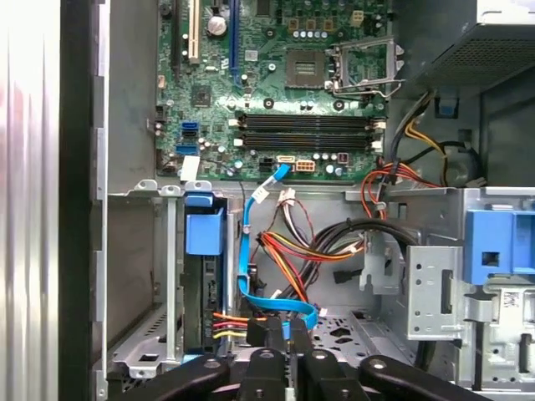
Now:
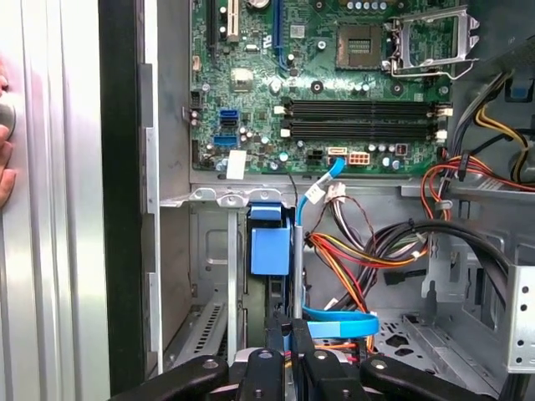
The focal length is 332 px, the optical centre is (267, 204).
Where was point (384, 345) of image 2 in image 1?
[328, 335]
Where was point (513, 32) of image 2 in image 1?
[424, 58]
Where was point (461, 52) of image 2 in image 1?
[390, 74]
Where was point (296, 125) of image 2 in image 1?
[249, 136]
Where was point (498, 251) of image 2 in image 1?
[414, 241]
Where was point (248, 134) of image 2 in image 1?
[206, 144]
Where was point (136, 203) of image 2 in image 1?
[87, 192]
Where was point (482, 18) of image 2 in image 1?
[407, 46]
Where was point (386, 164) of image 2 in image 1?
[330, 171]
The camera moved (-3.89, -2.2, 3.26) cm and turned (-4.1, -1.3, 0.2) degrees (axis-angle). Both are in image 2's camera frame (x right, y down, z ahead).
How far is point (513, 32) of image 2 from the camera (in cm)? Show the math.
In image 1: (424, 58)
Lens distortion: small
Without the rotation = (424, 58) rotated by (4.1, 1.3, -0.2) degrees = (439, 26)
Parallax in x = 439 - 513 = -74 px
Pixels from centre = 439 - 267 = 172 px
Depth = (focal length * move right - pixels from centre * move ahead) / parallax = (332 * (-3.89) - 172 * 3.26) / (-74) = (-1291.48 - 560.72) / (-74) = -1852.2 / (-74) = 25.0 cm
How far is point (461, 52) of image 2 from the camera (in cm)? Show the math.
In image 1: (390, 74)
Lens distortion: small
Without the rotation = (390, 74) rotated by (4.1, 1.3, -0.2) degrees = (402, 44)
Parallax in x = 402 - 461 = -59 px
Pixels from centre = 402 - 267 = 135 px
Depth = (focal length * move right - pixels from centre * move ahead) / parallax = (332 * (-3.89) - 135 * 3.26) / (-59) = (-1291.48 - 440.1) / (-59) = -1731.58 / (-59) = 29.3 cm
